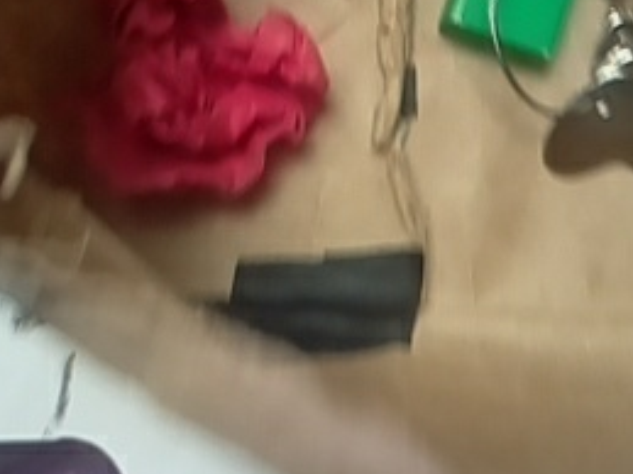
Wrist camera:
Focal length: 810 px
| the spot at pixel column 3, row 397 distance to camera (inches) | 8.9 |
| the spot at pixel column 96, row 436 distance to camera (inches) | 8.8 |
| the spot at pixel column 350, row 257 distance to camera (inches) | 8.3 |
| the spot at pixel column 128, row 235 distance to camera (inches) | 8.5 |
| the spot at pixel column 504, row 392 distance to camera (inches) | 8.2 |
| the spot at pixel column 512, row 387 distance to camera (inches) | 8.2 |
